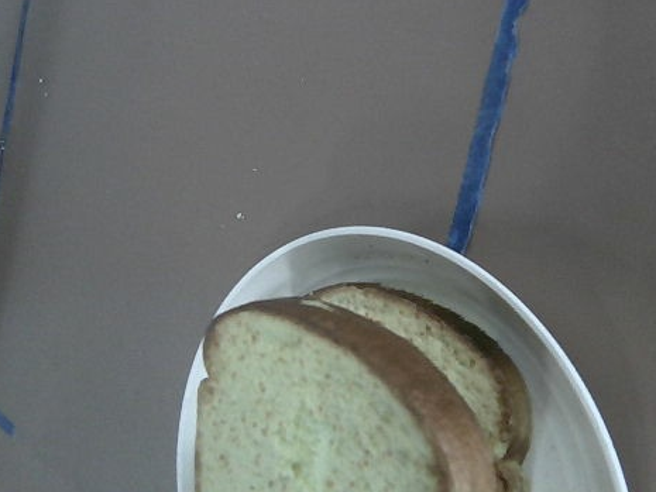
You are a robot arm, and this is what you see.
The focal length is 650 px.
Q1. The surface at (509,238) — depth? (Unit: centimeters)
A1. About 22.8 cm.

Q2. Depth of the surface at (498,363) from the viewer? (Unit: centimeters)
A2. 20.4 cm or so.

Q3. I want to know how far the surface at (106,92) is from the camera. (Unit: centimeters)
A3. I'd estimate 41.3 cm.

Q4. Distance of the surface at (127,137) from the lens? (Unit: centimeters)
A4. I'd estimate 39.4 cm.

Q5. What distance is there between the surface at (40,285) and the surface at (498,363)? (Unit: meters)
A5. Just about 0.351 m.

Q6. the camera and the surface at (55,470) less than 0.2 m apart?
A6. No.

